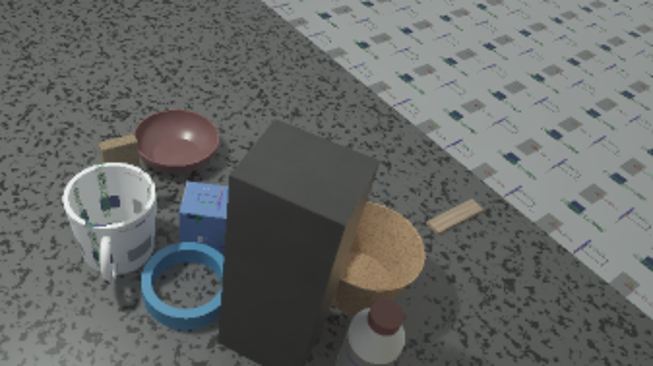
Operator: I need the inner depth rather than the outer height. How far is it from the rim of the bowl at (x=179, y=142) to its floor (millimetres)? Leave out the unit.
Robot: 32
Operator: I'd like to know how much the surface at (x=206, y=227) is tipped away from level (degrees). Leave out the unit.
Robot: 90
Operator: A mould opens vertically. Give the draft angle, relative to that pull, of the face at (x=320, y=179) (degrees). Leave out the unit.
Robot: 90
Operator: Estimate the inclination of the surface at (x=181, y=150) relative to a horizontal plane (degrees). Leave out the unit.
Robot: 0
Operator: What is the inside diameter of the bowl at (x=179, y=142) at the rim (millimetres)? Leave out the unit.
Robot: 108
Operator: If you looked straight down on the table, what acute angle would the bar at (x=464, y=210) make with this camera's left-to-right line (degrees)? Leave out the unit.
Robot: 36
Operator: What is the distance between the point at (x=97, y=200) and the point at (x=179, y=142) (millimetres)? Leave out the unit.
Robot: 174
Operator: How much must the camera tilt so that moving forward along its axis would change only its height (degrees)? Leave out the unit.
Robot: 45
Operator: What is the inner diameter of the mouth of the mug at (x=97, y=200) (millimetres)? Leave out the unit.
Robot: 83
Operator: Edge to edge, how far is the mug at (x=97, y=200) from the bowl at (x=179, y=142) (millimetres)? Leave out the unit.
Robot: 67
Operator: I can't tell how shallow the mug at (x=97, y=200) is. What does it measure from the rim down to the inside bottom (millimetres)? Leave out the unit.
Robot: 87
